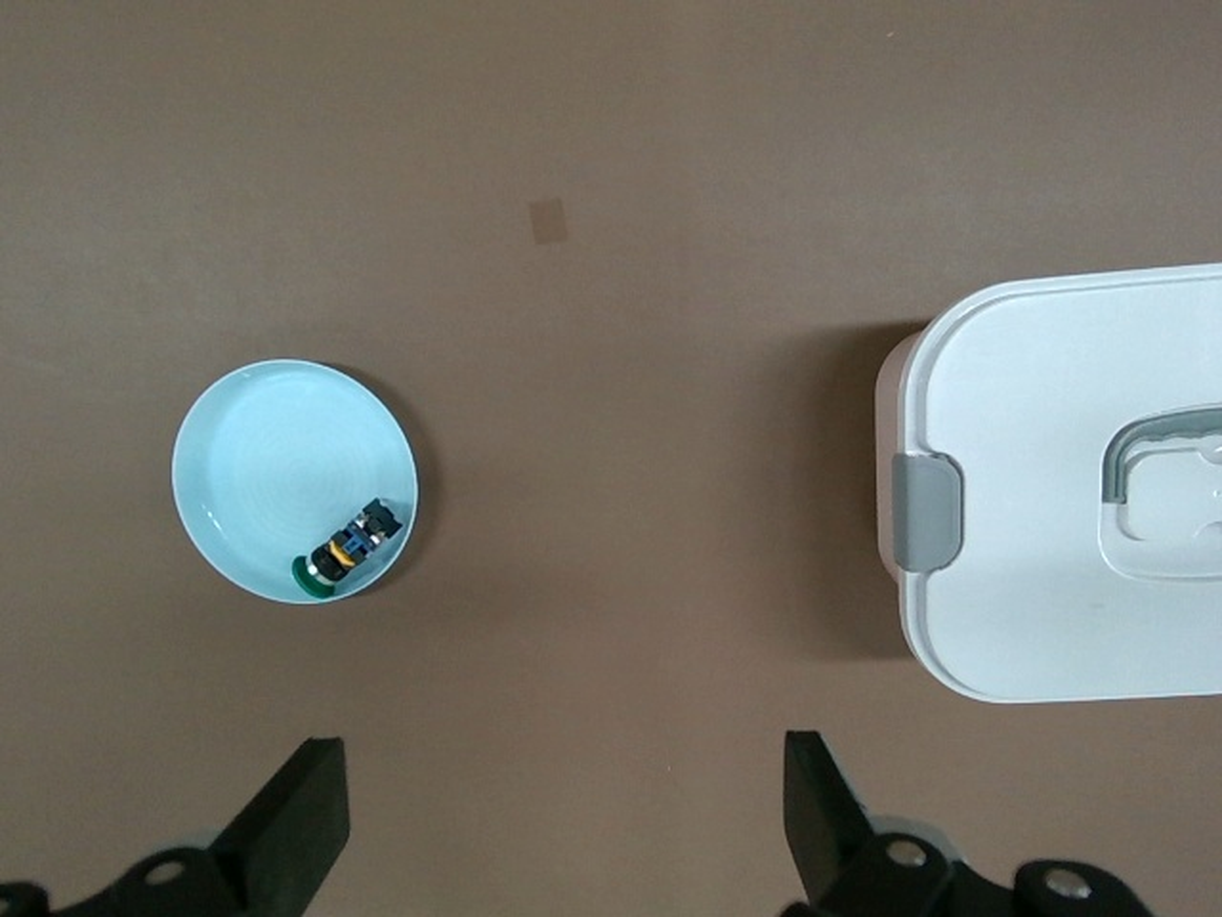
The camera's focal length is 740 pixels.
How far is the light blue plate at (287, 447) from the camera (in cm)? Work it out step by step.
Actual size ≈ 18.9 cm
Edges: (172, 481), (417, 481)
Apparent size = 417 − 172 = 245 px
Distance from the camera = focal length × actual size / apparent size = 740 × 18.9 / 245 = 57.1 cm
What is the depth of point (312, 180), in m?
0.531
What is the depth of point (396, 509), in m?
0.564
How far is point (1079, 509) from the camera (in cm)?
40.3
